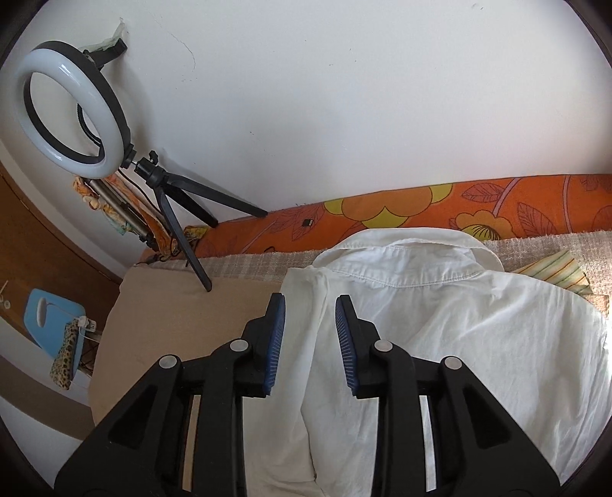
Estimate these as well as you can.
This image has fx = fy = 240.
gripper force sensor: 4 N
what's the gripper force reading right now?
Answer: 4 N
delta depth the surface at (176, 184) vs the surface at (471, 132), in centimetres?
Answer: 12 cm
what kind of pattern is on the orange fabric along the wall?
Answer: it has a print of flowers and leaves.
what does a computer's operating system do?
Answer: it manages the hardware and lets other programs run on it.
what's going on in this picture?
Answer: a black two-fingered gripper is held over a white shirt laid out on a tan surface, with a ring light on a small tripod by the wall.
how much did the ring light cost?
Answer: i can't tell its price from a photo.
